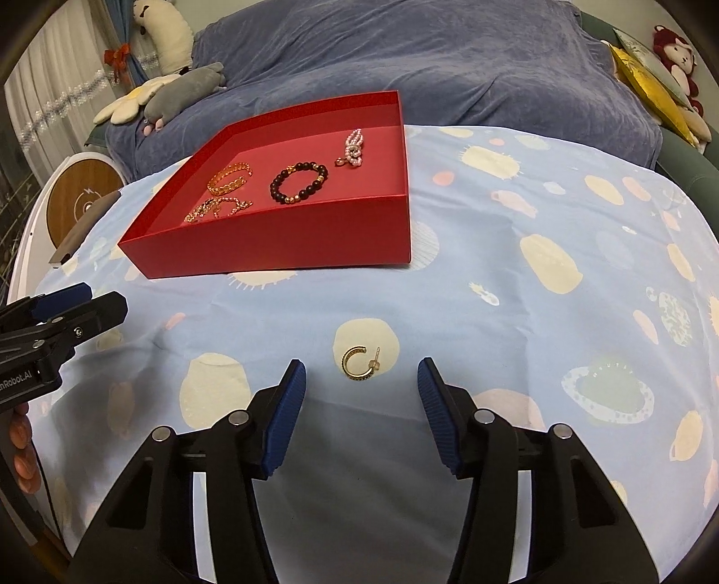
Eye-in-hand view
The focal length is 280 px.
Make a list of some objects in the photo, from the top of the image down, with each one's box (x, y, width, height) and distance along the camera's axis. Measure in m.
1. gray plush toy: [143, 62, 83, 74], 0.755 m
2. red box: [119, 92, 292, 187], 0.136 m
3. pearl bracelet: [335, 129, 29, 39], 0.257 m
4. dark beaded bracelet: [270, 162, 58, 42], 0.244 m
5. gold chain bracelet: [208, 163, 45, 33], 0.264 m
6. gold chain bracelet: [184, 197, 69, 25], 0.259 m
7. gold hoop earring: [342, 346, 38, 35], 0.133 m

